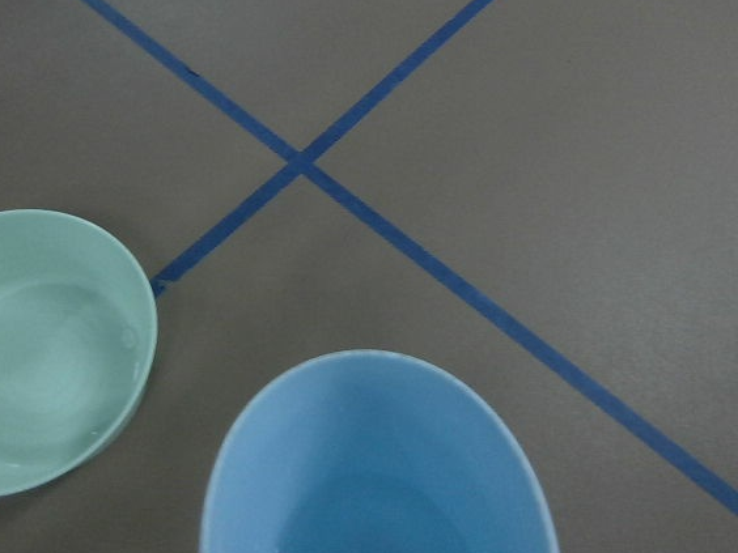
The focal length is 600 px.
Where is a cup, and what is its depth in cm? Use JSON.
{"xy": [367, 456], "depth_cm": 18.1}
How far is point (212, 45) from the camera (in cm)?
37.9
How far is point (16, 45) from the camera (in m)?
0.37
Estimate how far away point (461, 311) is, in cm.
30.6
